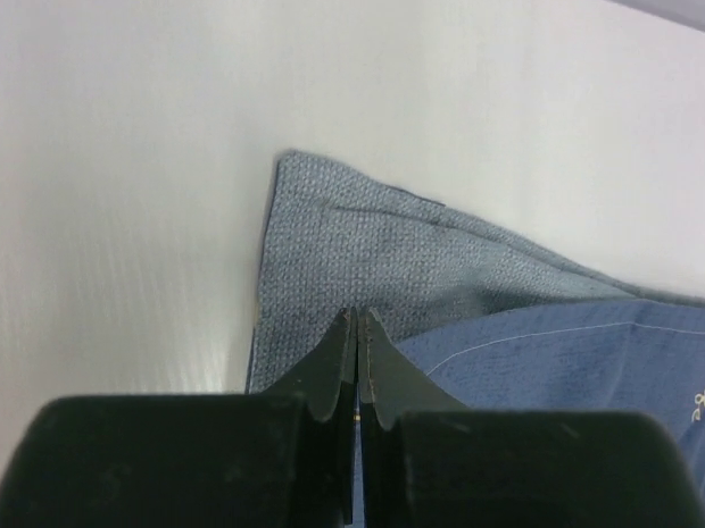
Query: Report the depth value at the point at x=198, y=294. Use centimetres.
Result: About 16.9 cm from the camera.
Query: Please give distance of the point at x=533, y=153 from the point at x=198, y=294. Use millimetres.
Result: Straight line: 189 mm.
